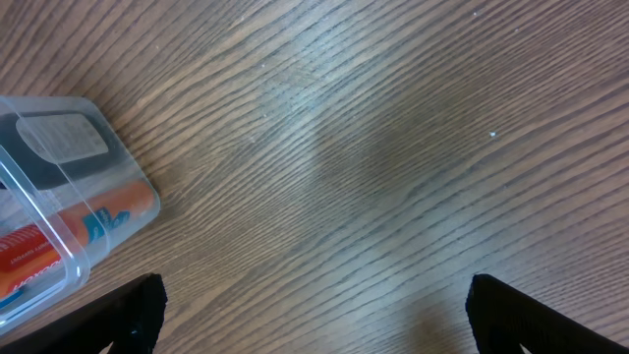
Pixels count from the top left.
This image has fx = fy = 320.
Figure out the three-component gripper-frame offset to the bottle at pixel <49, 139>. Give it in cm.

left: 17.3; up: 0.7; forward: 12.6

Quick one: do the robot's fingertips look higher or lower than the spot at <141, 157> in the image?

lower

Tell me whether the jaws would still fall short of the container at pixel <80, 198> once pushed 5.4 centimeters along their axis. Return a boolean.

true

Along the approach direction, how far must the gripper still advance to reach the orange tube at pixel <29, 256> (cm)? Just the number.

6.5

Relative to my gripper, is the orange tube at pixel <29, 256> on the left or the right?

left

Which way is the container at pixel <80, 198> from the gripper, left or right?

left

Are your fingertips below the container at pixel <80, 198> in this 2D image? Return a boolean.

true

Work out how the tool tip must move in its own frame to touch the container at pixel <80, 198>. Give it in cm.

left: 14.9; down: 2.6; forward: 10.6

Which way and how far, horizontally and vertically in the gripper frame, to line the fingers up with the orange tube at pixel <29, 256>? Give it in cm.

left: 15.4; down: 4.0

